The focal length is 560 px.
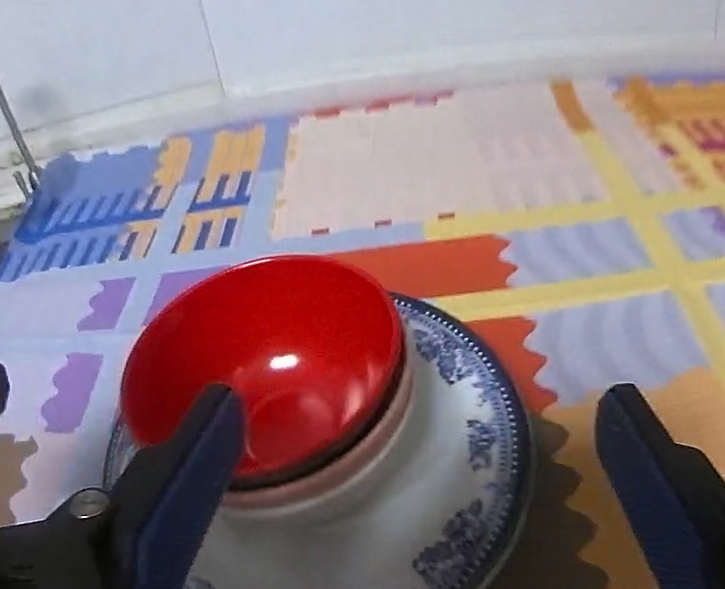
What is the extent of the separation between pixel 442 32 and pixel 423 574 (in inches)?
19.10

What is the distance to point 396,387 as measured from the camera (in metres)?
0.200

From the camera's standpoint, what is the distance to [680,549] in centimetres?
6.9

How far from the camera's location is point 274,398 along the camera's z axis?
9.84 inches

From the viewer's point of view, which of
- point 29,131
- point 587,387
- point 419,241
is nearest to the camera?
point 587,387

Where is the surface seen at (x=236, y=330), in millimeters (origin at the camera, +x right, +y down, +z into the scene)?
(-58, 17, 254)

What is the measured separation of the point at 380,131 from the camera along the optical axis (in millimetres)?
506

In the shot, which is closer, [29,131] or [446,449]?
[446,449]

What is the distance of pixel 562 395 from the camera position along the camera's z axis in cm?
27.8

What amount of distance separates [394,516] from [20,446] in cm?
24.7

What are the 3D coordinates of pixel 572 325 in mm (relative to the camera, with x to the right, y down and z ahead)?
(121, 19, 310)

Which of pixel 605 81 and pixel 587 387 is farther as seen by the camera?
pixel 605 81

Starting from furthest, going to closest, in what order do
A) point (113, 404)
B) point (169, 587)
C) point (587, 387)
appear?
point (113, 404), point (587, 387), point (169, 587)

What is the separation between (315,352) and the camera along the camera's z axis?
0.824 ft

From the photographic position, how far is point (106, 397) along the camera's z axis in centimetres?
32.9

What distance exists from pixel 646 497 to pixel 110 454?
0.260 metres

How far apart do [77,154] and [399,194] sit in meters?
0.390

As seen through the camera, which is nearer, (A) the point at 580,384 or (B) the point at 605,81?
(A) the point at 580,384

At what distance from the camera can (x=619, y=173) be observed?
40.9cm

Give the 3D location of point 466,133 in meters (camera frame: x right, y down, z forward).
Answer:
(0.092, -0.144, 0.483)

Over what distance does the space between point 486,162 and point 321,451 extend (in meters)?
0.334

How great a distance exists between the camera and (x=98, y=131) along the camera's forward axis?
568 millimetres

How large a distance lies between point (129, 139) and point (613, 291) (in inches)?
20.06
